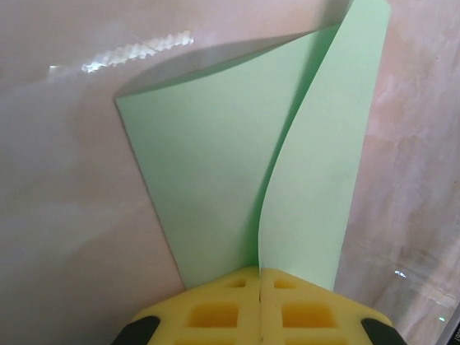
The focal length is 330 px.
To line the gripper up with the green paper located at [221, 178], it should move 1 centimetre left and 4 centimetres up.
